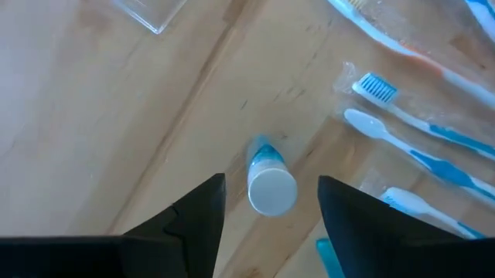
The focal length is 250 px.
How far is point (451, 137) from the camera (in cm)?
18.8
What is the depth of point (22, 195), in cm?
21.4
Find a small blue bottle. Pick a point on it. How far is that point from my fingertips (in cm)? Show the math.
Where the fingertips would meet: at (273, 185), depth ≈ 11.0 cm
Small blue bottle: at (270, 177), depth ≈ 10.9 cm
Ahead = object depth - fingertip depth = 10.9 - 11.0 = -0.1 cm
Right of the fingertips ≈ -0.1 cm
Down from the fingertips ≈ -0.3 cm
Straight-line distance = sqrt(ahead^2 + right^2 + down^2) = sqrt((-0.1)^2 + (-0.1)^2 + (-0.3)^2) = 0.3 cm
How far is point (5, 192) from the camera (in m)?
0.21
